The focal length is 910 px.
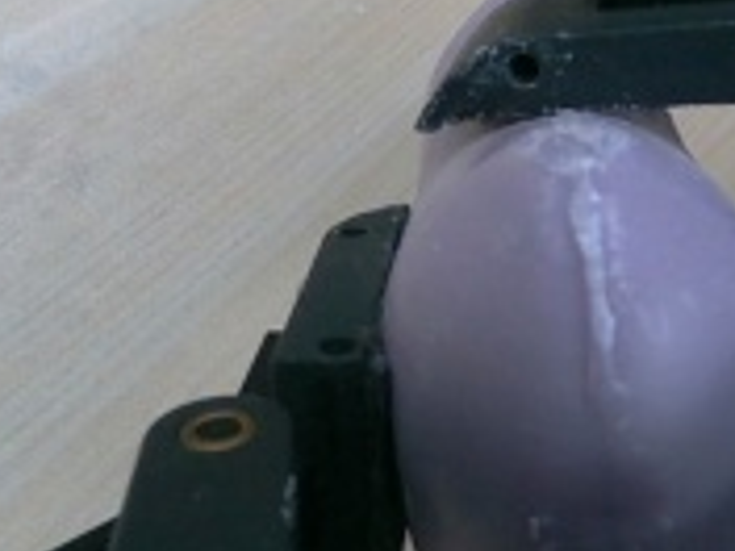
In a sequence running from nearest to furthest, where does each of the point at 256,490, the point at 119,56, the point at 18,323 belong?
the point at 256,490 → the point at 18,323 → the point at 119,56

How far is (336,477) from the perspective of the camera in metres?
0.080

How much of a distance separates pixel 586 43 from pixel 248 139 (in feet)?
0.460

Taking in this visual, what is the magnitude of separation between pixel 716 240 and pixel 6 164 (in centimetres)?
14.8

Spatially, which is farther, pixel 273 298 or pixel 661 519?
pixel 273 298

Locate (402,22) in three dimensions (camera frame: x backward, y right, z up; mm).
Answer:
(-230, 9, 65)

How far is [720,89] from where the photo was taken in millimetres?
77

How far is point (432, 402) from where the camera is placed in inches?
2.97

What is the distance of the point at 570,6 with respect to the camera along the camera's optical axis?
76 mm

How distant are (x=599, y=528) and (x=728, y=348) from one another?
0.017 meters

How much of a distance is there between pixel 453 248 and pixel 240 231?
0.126 meters

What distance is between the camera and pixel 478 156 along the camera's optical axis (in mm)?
77

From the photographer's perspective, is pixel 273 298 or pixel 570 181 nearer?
pixel 570 181

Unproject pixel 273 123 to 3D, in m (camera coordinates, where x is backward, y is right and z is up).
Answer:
(-0.207, -0.021, 0.035)

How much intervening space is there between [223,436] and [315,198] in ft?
0.434

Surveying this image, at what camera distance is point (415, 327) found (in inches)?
3.04

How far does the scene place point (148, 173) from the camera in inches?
7.57

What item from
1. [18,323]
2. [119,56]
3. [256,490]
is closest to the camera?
[256,490]

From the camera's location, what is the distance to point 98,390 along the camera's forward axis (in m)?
0.177

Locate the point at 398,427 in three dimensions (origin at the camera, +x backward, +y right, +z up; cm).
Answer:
(-8.0, 0.3, -1.3)

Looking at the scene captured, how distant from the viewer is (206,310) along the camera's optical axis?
0.619 feet

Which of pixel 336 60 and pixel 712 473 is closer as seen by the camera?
pixel 712 473
